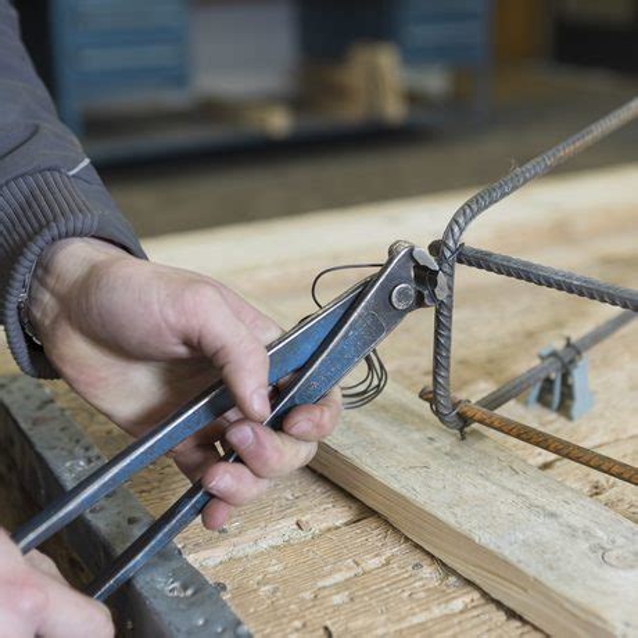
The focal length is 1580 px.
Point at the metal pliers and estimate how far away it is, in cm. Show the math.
Location: (304, 383)
Edges: (21, 549), (433, 258)
Apparent size = √((433 − 21)² + (549 − 258)²) = 504 px
Real size ≈ 22.5 cm
Distance from the camera = focal length × real size ÷ apparent size = 1580 × 22.5 ÷ 504 = 70.5 cm
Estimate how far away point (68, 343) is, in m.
0.769
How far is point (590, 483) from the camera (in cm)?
77.0
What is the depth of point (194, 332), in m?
0.697
